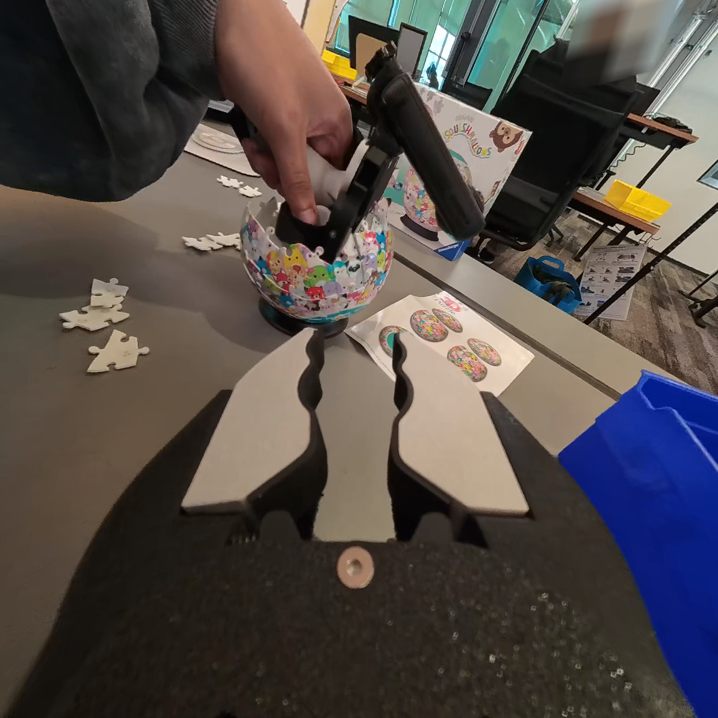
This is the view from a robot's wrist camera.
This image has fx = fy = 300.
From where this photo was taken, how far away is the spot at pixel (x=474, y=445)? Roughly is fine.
8 centimetres
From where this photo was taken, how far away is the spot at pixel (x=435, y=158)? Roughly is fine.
20 centimetres
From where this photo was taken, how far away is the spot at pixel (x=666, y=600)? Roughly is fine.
16 centimetres
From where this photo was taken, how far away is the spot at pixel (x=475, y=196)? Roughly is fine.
45 centimetres
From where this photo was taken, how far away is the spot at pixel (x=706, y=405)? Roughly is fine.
22 centimetres
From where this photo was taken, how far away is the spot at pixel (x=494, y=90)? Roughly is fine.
445 centimetres
